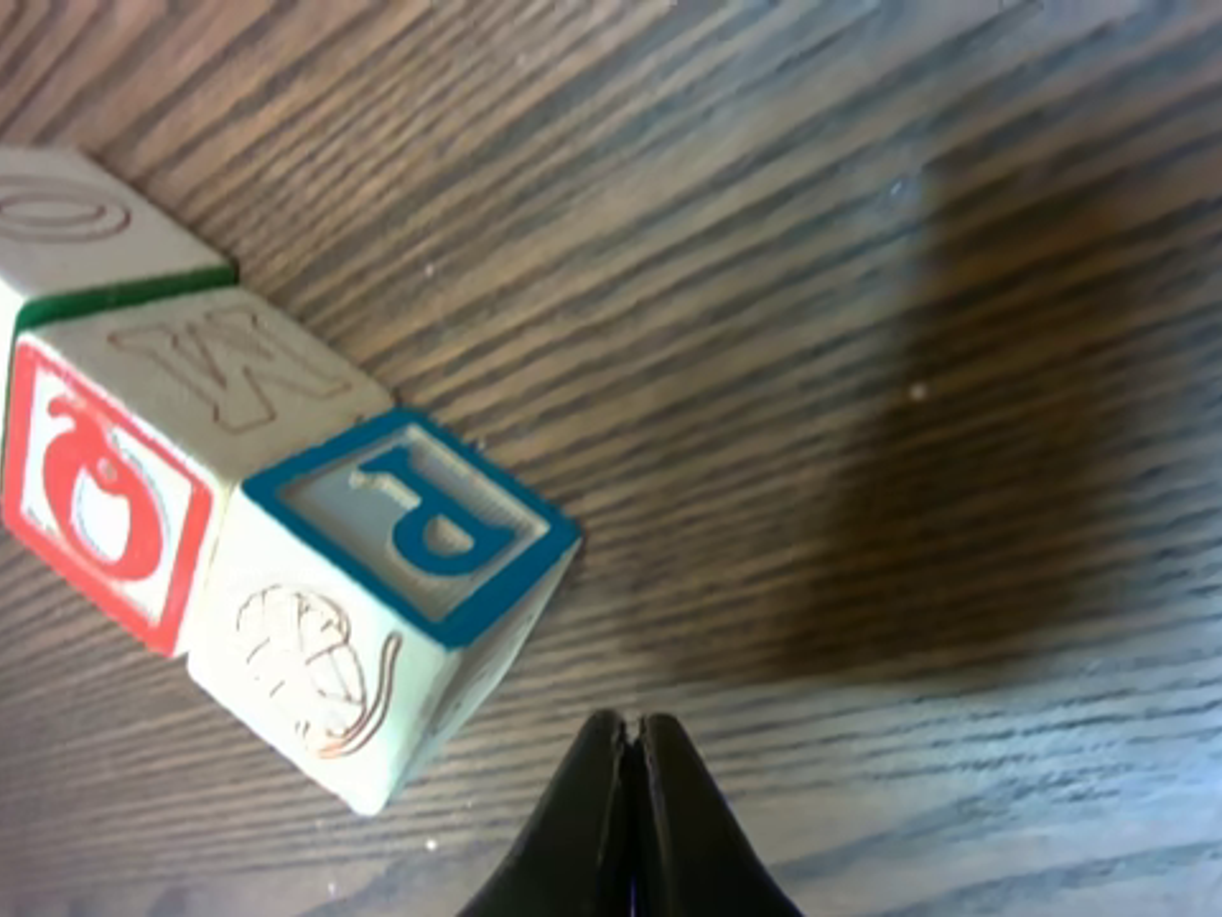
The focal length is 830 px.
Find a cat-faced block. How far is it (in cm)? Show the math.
Location: (390, 564)
Opposite edges: (260, 733), (468, 449)
Apparent size = √((468 − 260)² + (733 − 449)²) = 352 px
True size ≈ 4.1 cm
Depth = focal length × true size ÷ apparent size = 830 × 4.1 ÷ 352 = 9.7 cm
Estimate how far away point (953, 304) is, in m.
0.079
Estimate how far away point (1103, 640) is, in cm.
8.5
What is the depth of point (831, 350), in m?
0.085
